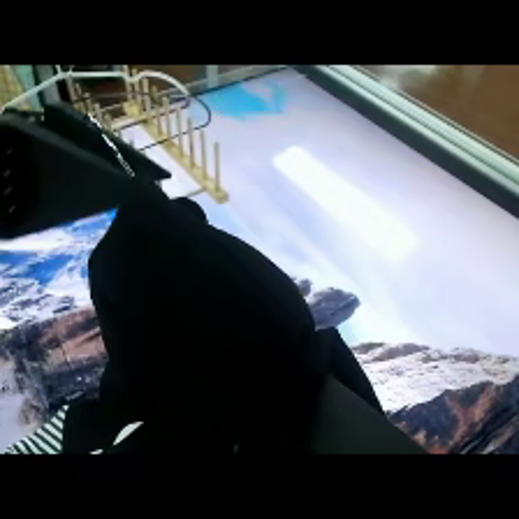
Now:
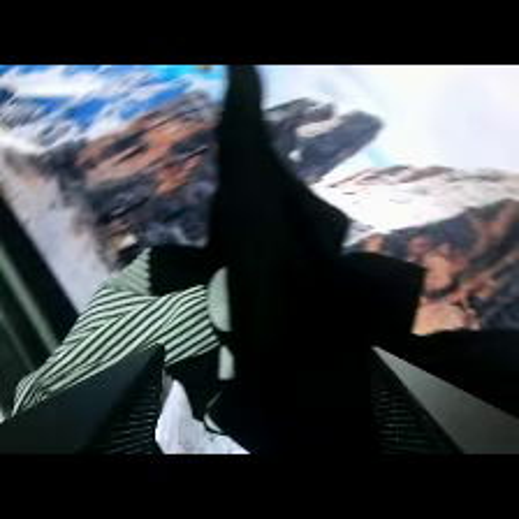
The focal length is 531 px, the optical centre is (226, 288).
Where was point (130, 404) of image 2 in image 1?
on the gripper
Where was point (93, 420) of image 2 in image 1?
on the gripper
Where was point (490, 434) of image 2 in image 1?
on the gripper
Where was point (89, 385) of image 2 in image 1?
on the gripper
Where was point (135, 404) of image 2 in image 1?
on the gripper
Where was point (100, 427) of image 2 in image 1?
on the gripper
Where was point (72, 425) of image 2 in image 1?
on the gripper
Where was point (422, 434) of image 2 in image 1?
on the gripper
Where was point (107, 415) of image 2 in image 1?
on the gripper
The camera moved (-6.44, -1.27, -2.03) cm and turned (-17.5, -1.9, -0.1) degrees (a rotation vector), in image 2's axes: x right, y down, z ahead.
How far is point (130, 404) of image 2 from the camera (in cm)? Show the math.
Same point in image 1: it moves with the camera, so can't triangulate
Estimated depth ~ 15.1 cm
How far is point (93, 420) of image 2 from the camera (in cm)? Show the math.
Same point in image 1: it moves with the camera, so can't triangulate
Estimated depth ~ 12.6 cm
